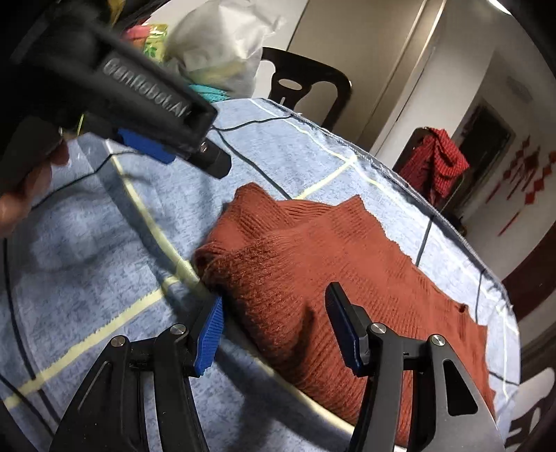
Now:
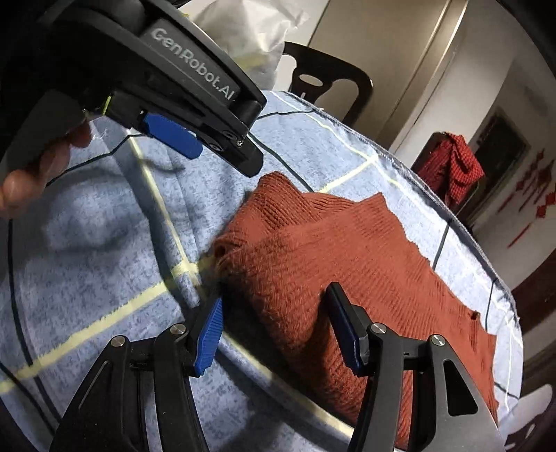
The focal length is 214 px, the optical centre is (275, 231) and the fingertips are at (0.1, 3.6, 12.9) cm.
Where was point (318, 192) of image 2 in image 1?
[294, 199]
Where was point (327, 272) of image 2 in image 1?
[306, 276]
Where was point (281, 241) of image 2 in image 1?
[264, 247]
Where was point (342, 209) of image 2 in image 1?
[319, 214]
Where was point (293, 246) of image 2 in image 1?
[276, 251]
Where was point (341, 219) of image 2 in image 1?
[318, 223]
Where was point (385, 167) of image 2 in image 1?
[364, 167]
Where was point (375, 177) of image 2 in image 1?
[354, 179]
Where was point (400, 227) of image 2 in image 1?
[379, 228]
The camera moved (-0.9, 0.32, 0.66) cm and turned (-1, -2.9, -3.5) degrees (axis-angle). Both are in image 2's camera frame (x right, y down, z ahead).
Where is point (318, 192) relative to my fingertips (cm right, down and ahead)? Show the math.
In image 1: (294, 199)
Lens distortion: small
Without the rotation = (294, 199) rotated by (1, 2.9, 3.5) degrees = (307, 197)
Disparity in x = 307 - 318 = -11 px
Pixels from centre = 307 - 275 = 32 px
Depth = (focal length * move right - pixels from centre * move ahead) / disparity = (214 * (-0.9) - 32 * 0.66) / (-11) = (-192.6 - 21.12) / (-11) = -213.72 / (-11) = 19.4 cm
Right of the camera = (x - centre x) * depth / focal length = (318 - 275) * 19.4 / 214 = 3.9 cm
Down from the camera = (y - centre y) * depth / focal length = (192 - 231) * 19.4 / 214 = -3.5 cm
Offset = (right, down, depth) - fingertips = (3.9, -3.5, 19.4) - (0.1, 3.6, 12.9) = (3.8, -7.1, 6.5) cm
Between the fingers? no
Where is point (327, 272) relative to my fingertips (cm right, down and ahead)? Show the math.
In image 1: (306, 276)
Lens distortion: too large to triangulate
Depth by eye ≈ 12.3 cm
Right of the camera = (x - centre x) * depth / focal length = (327 - 275) * 12.3 / 214 = 3.0 cm
Down from the camera = (y - centre y) * depth / focal length = (272 - 231) * 12.3 / 214 = 2.4 cm
Offset = (right, down, depth) - fingertips = (3.0, 2.4, 12.3) - (0.1, 3.6, 12.9) = (2.9, -1.2, -0.6) cm
Between the fingers? maybe
